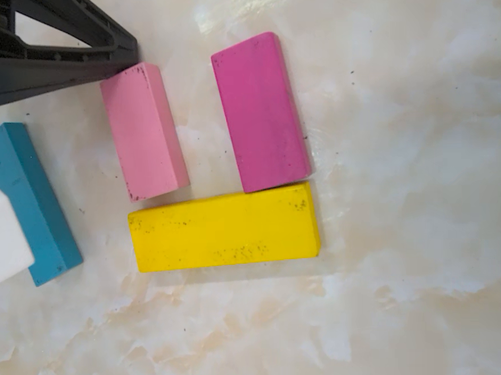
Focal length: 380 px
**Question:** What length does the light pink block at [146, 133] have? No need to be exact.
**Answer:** roughly 6 cm

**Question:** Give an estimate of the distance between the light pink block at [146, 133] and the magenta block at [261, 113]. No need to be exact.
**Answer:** roughly 6 cm

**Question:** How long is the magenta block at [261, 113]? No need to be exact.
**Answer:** roughly 6 cm

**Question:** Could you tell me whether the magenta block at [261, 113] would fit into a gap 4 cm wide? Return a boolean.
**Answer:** true

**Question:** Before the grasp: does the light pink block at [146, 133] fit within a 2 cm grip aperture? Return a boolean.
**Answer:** false

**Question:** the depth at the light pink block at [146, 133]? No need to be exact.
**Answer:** roughly 18 cm

